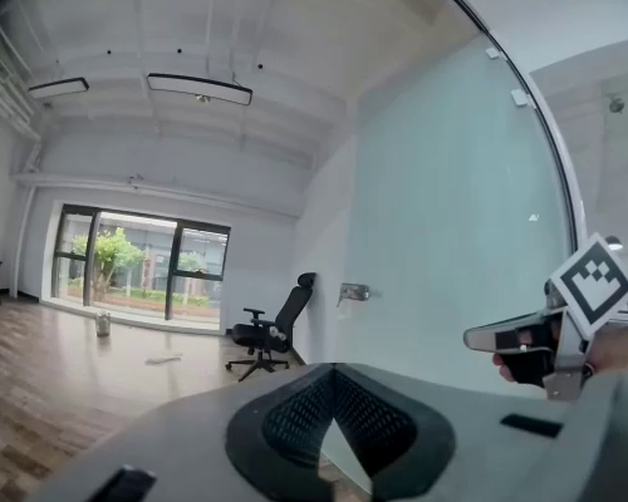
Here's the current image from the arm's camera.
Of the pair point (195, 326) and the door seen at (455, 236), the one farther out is point (195, 326).
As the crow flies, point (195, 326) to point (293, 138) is 11 feet.
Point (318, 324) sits 6 feet from the camera.
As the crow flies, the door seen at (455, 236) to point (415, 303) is 1 foot.
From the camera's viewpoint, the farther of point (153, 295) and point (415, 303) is point (153, 295).
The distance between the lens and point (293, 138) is 10 feet.
